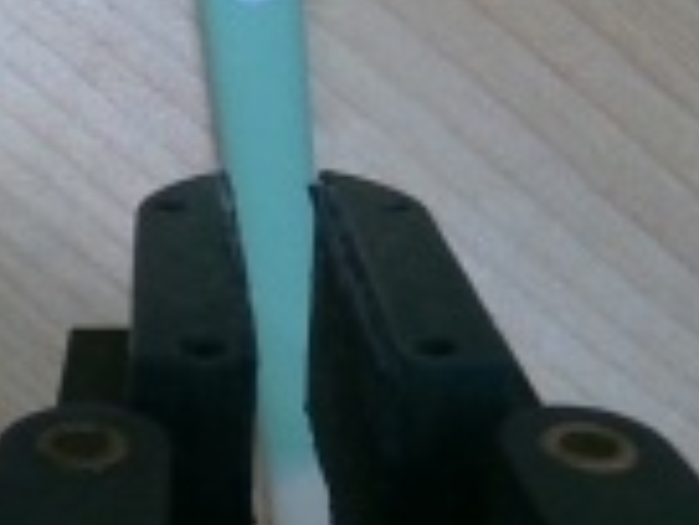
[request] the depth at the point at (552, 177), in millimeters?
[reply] About 170mm
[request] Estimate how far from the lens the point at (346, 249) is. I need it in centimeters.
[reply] About 9.5cm
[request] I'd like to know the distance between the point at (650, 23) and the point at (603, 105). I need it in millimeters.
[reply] About 15mm
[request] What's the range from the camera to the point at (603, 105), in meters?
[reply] About 0.172m
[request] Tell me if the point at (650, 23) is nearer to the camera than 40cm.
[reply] Yes
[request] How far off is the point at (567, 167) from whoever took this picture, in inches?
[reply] About 6.7in
